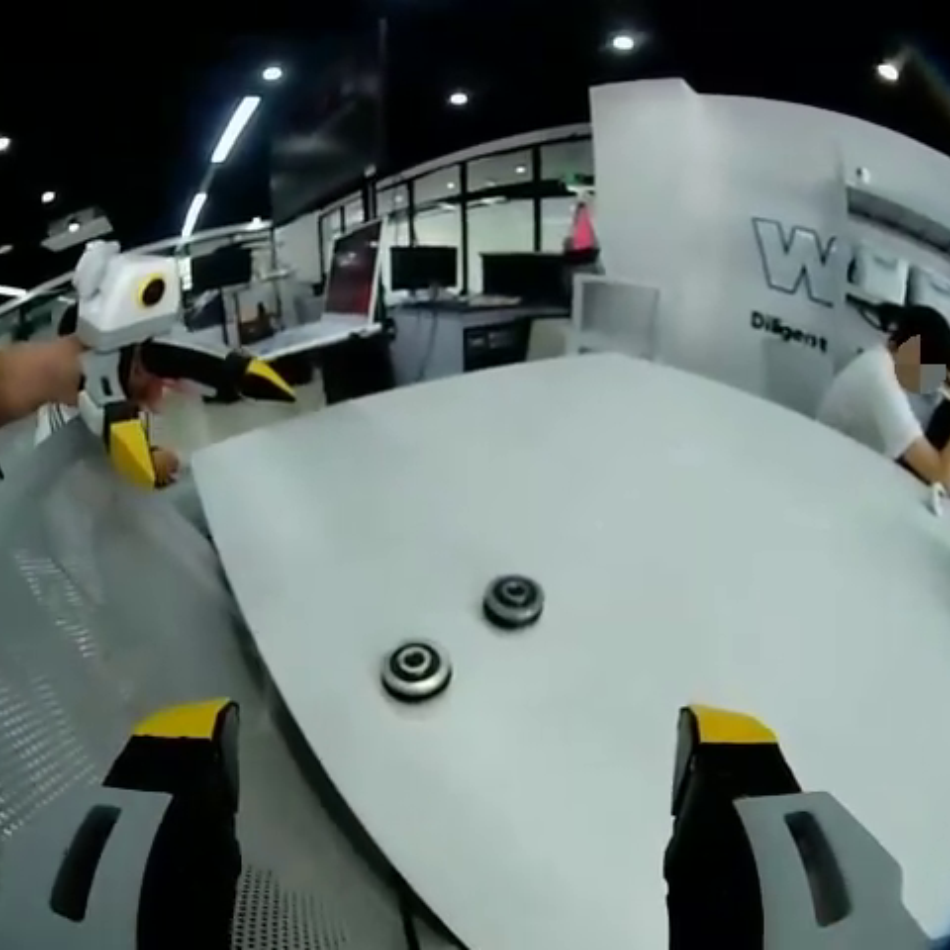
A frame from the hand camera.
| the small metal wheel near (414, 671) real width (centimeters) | 3.9 |
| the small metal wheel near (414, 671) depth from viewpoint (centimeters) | 22.7 |
